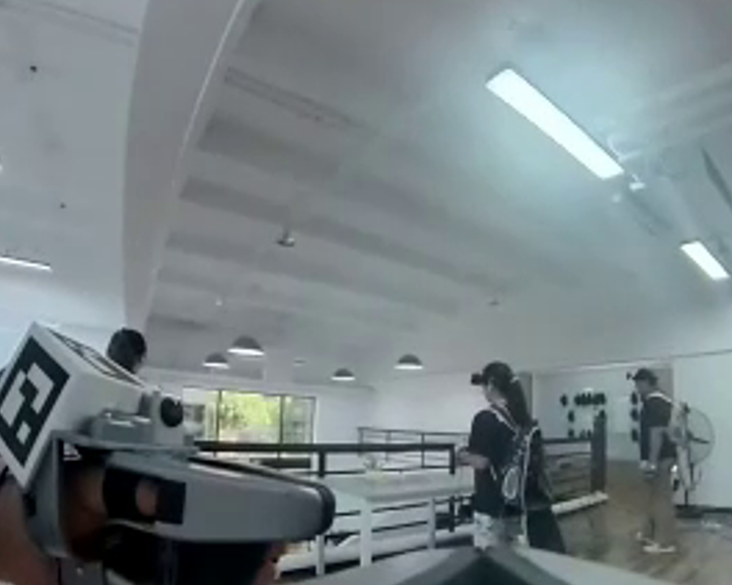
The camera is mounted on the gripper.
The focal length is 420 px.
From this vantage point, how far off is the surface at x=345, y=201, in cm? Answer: 461.2 centimeters.
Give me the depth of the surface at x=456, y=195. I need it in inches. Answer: 160.7 inches.
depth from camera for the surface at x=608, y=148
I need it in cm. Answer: 221.1 centimeters.
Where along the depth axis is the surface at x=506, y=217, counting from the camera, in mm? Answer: 4343 millimeters.
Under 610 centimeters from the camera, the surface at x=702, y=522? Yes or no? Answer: Yes.
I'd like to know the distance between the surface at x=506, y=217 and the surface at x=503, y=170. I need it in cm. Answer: 93.7 centimeters.
